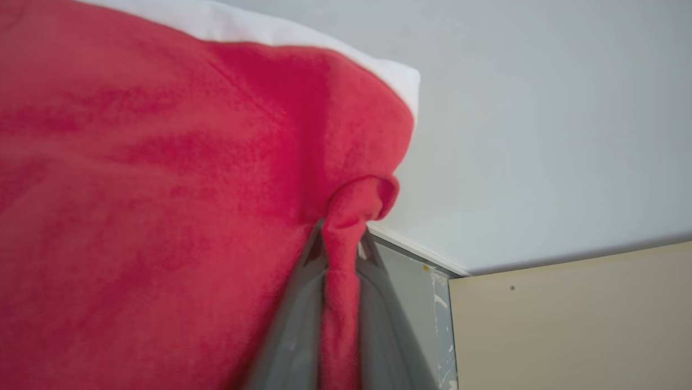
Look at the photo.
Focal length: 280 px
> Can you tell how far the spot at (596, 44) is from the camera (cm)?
28.1 cm
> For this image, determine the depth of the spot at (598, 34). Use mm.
274 mm
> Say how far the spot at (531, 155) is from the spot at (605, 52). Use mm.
127 mm
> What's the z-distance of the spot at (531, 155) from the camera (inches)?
12.2 in
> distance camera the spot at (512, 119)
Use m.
0.317 m
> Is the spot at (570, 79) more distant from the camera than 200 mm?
Yes
